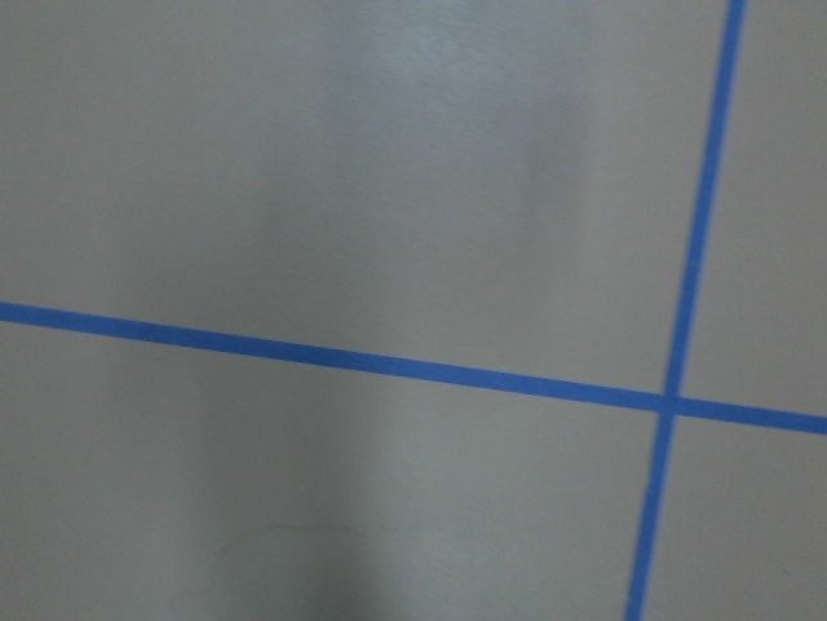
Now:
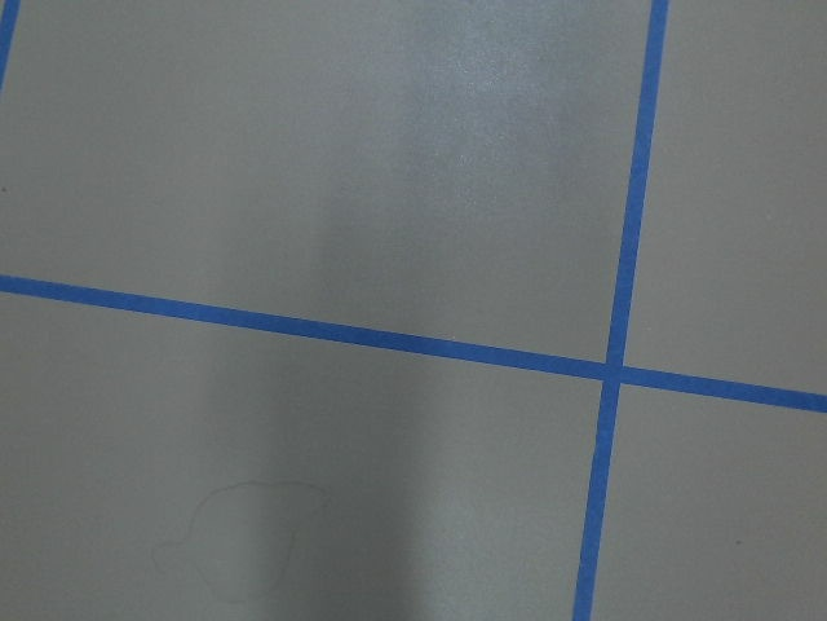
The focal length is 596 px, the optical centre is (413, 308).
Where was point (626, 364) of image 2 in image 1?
[684, 395]
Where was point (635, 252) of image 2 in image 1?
[697, 277]
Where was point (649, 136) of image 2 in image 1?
[718, 149]
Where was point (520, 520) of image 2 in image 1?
[567, 557]
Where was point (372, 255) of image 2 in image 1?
[415, 274]
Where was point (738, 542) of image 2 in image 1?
[785, 576]
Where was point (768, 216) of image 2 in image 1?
out of view
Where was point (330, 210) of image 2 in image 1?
[367, 221]
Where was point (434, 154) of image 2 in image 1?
[485, 161]
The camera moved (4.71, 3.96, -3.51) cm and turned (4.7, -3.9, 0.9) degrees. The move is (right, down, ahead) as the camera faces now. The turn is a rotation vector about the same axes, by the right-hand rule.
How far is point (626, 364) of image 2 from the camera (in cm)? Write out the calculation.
Match in image 1: (684, 395)
Lens distortion: small
Corrected for the turn = (684, 395) rotated by (-4.7, 3.9, -0.9) degrees = (741, 445)
Shift in x = 741 - 626 = 115 px
Pixels from centre = 741 - 413 = 328 px
Depth = (focal length * move right - pixels from centre * move ahead) / shift = (596 * 4.71 - 328 * (-3.51)) / 115 = (2807.16 - (-1151.28)) / 115 = 3958.44 / 115 = 34.4 cm
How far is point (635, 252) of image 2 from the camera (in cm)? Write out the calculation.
Match in image 1: (697, 277)
Lens distortion: small
Corrected for the turn = (697, 277) rotated by (-4.7, 3.9, -0.9) degrees = (748, 321)
Shift in x = 748 - 635 = 113 px
Pixels from centre = 748 - 413 = 335 px
Depth = (focal length * move right - pixels from centre * move ahead) / shift = (596 * 4.71 - 335 * (-3.51)) / 113 = (2807.16 - (-1175.85)) / 113 = 3983.01 / 113 = 35.2 cm
